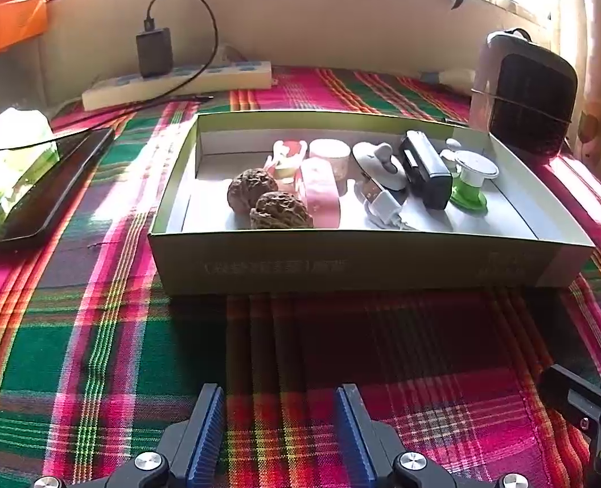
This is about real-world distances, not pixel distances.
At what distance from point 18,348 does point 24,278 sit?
53mm

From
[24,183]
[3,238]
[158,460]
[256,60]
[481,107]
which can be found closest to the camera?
[158,460]

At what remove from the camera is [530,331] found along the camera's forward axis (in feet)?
0.50

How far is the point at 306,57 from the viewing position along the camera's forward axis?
1.736 feet

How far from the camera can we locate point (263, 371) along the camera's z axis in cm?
13.0

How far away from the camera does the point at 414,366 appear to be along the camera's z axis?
0.442 feet

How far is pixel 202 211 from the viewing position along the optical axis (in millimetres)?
201

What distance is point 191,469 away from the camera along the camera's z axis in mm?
67

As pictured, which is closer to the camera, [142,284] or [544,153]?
[142,284]

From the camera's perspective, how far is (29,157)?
24.7 centimetres

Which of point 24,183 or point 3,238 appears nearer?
point 3,238

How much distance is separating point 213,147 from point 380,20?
0.44 metres

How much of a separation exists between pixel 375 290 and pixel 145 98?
0.40m

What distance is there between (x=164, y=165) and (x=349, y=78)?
366 mm

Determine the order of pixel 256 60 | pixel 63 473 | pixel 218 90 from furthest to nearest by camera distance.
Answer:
1. pixel 256 60
2. pixel 218 90
3. pixel 63 473

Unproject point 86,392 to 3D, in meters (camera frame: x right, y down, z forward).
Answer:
(-0.088, 0.057, 0.115)

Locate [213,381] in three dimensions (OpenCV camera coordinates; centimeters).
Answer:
(-3.3, 5.3, 12.5)

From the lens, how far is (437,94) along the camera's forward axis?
497 millimetres

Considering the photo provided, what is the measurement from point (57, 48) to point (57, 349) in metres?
0.56

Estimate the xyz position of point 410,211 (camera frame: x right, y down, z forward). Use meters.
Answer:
(0.070, -0.023, 0.218)

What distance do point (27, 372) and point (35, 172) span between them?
226mm

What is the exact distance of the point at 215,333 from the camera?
14.2cm
